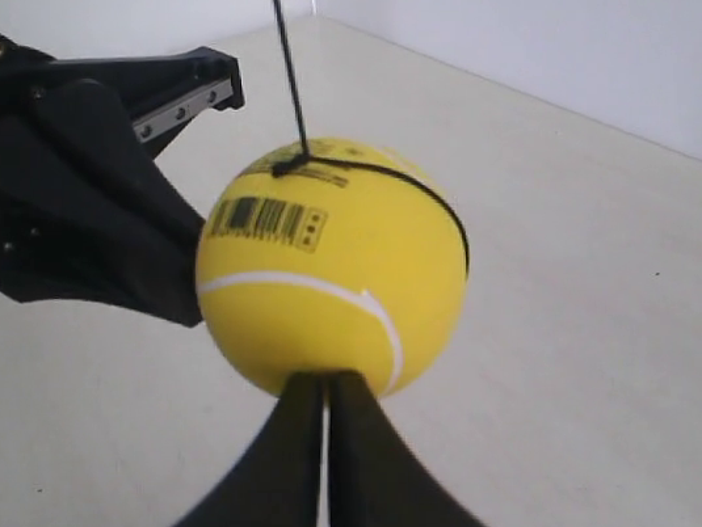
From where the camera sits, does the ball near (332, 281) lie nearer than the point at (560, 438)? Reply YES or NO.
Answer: YES
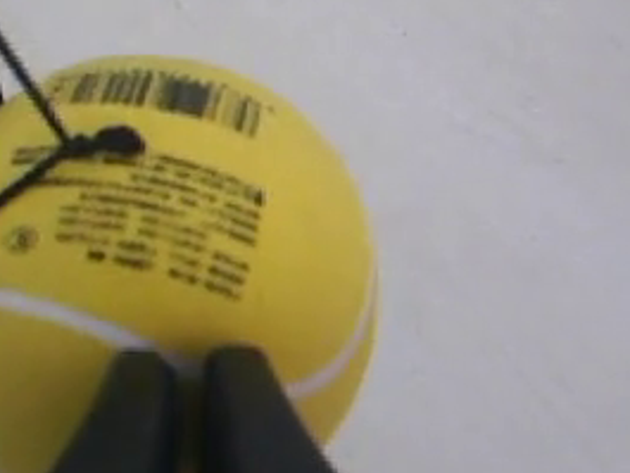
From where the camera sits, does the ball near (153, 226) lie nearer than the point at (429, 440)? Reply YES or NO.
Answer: YES
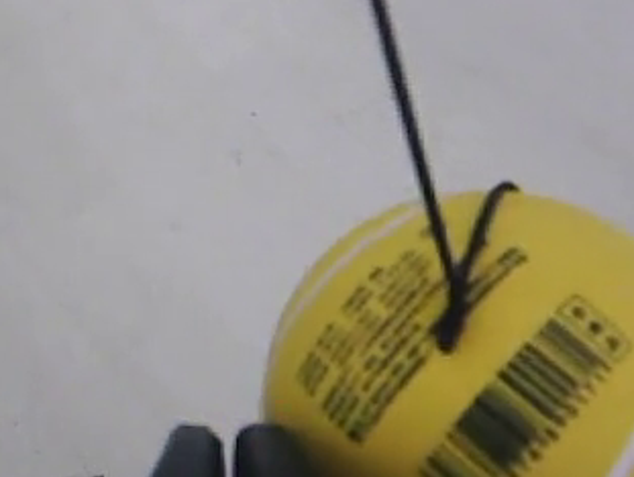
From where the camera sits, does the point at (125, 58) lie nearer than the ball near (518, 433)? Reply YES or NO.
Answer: NO
